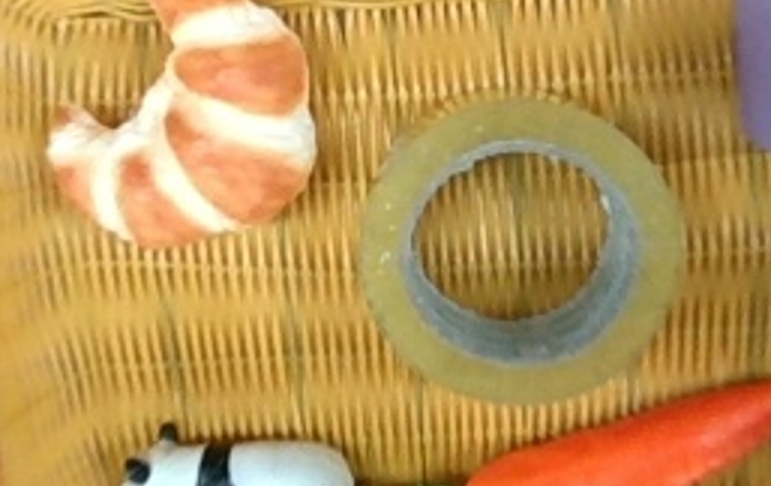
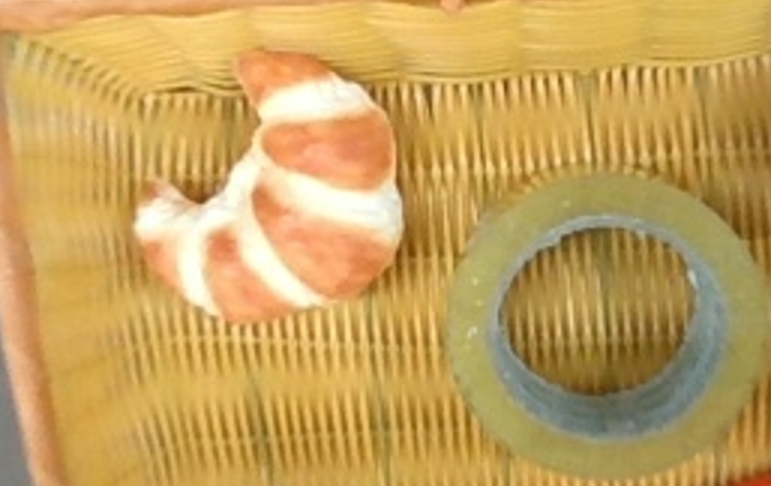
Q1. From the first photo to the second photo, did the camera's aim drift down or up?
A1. Up.

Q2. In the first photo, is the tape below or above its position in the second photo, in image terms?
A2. Above.

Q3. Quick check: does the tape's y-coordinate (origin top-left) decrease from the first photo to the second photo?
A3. No.

